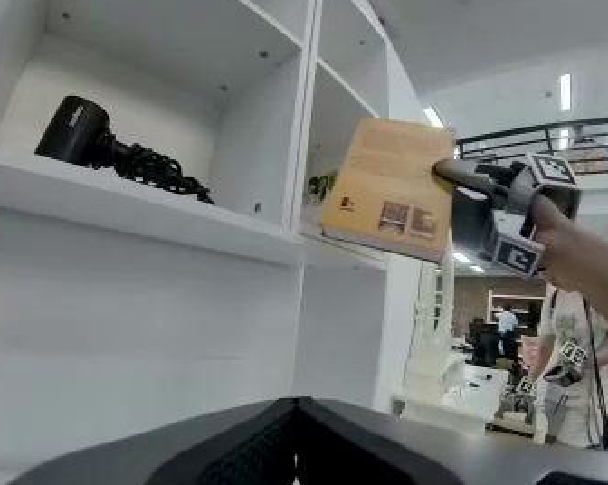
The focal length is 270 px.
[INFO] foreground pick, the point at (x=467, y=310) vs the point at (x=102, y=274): the point at (x=102, y=274)
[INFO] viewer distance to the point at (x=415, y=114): 152.6 centimeters
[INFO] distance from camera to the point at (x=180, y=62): 43.8 centimeters
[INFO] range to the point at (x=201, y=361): 50.5 centimeters
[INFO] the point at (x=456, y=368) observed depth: 148.9 centimeters
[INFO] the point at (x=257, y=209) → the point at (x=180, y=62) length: 33.5 centimeters
